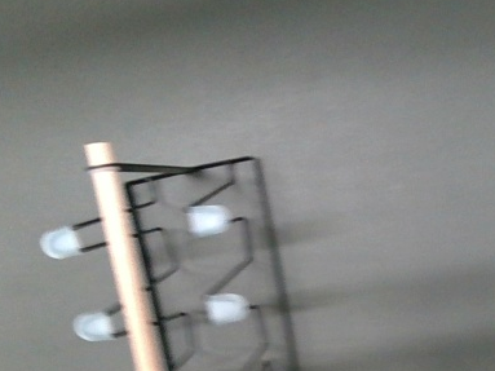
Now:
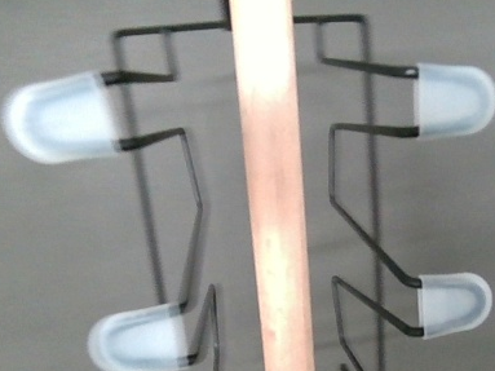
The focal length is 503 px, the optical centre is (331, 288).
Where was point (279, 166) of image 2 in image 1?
moved
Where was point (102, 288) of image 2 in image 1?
[400, 310]
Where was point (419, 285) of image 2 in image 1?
moved
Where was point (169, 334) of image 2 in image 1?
moved
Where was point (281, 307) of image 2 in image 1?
moved
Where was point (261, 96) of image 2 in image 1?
moved
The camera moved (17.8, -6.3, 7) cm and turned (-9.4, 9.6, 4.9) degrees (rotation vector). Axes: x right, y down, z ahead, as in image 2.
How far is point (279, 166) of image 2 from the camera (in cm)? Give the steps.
Match in image 1: it moved, so can't triangulate
Estimated depth ≈ 12.0 cm
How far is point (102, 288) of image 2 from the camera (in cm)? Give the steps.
Match in image 1: (400, 310)
Lens distortion: small
With the camera's turn undone = (400, 310) rotated by (9.4, -9.6, -4.9) degrees = (313, 225)
Parallax in x = 313 − 102 = 211 px
Pixels from centre = 313 − 331 = -18 px
Depth = (focal length × move right − pixels from centre × move ahead) / parallax = (503 × 17.8 − (-18) × 7) / 211 = (8953.4 − (-126)) / 211 = 9079.4 / 211 = 43.0 cm
